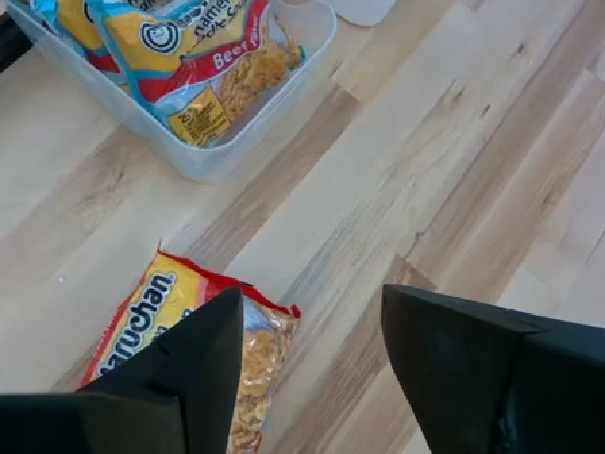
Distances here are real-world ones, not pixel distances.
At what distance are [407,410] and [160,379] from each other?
0.288 metres

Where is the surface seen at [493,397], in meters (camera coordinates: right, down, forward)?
(0.027, 0.025, 0.064)

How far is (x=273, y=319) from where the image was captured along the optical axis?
11.06 inches

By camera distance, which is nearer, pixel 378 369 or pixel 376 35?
pixel 378 369

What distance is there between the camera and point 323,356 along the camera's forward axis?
1.011ft

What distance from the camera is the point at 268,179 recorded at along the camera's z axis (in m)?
0.334

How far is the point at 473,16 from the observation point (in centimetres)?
41.3

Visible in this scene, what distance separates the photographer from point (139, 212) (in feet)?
1.011

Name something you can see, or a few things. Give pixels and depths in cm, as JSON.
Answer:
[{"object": "red packet", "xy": [258, 351], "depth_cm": 26.9}, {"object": "bench", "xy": [484, 160], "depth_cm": 37.6}]

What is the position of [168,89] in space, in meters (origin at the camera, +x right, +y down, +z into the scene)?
(-0.082, -0.084, 0.262)

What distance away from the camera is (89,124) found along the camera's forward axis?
0.317 meters

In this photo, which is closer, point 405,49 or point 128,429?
point 128,429

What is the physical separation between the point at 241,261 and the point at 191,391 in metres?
0.255

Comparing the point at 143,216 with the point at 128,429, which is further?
the point at 143,216

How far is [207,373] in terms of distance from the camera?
6.9cm

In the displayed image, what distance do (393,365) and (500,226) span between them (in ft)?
0.977

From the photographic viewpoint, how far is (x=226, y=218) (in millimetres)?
320

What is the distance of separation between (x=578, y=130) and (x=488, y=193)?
115 mm
